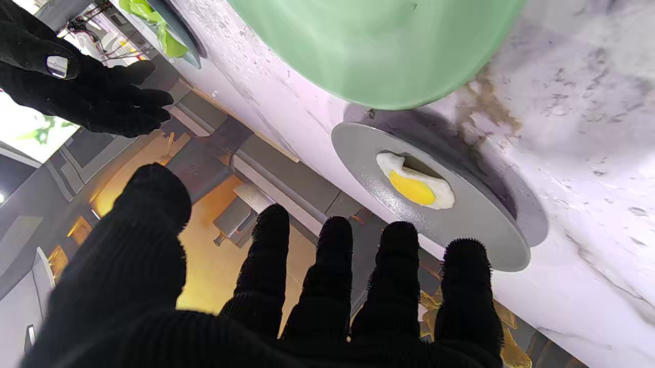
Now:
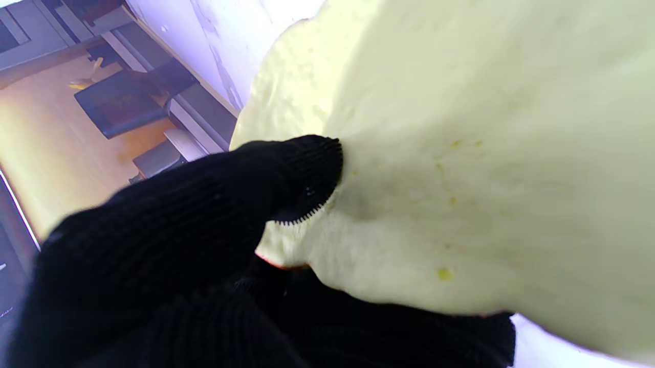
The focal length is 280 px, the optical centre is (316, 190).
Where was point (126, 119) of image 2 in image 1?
[201, 184]
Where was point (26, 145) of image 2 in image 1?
hidden
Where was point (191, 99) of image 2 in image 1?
[250, 152]
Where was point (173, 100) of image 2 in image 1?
[235, 156]
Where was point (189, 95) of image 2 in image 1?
[248, 148]
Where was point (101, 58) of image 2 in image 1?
[173, 133]
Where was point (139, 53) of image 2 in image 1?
[201, 119]
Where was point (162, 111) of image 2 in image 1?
[228, 169]
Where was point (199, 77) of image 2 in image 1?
[252, 128]
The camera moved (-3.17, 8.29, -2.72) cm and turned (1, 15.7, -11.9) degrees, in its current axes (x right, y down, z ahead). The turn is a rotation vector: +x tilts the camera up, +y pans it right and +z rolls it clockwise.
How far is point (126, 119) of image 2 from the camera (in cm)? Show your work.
In image 1: (201, 184)
Lens distortion: small
Without the rotation = (201, 184) rotated by (-1, -15.7, 11.9) degrees = (102, 152)
Shift in y = 152 − 119 = 33 px
Pixels from centre = 152 − 190 = -38 px
Depth = (focal length × move down − pixels from centre × move ahead) ÷ shift = (280 × 8.29 − (-38) × (-2.72)) ÷ 33 = (2321.2 − 103.36) ÷ 33 = 2217.84 ÷ 33 = 67.2 cm
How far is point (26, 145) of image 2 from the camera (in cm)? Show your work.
In image 1: hidden, so can't triangulate
Estimated depth ≈ 62.1 cm
